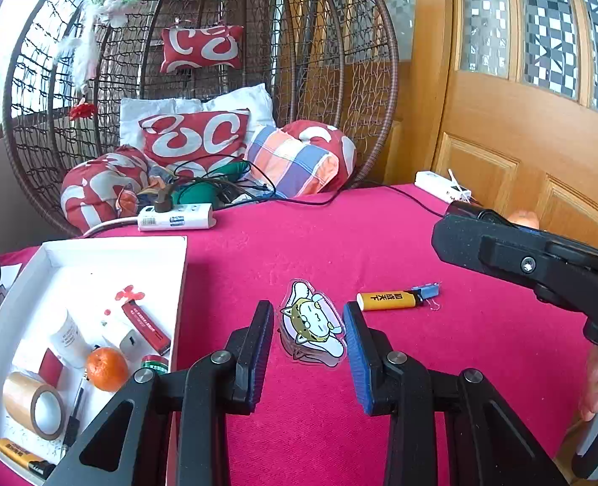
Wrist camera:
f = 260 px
Give the depth of the point at (302, 328) relative to the camera. No need to be exact.
=> Approx. 10 cm.
Depth reading at the point at (226, 156)? No need to be exact.
=> Approx. 77 cm.
depth of the point at (168, 168)
No need to be exact.
=> Approx. 68 cm.
How much more distant than the point at (276, 398) is the point at (257, 215)? No need to be exact.
=> Approx. 26 cm.
So how far away from us is the point at (136, 363) in this picture? No need to be exact.
=> Approx. 19 cm.
If I'm looking through this camera, how far away is the point at (475, 438)? No need to be exact.
=> Approx. 4 cm.
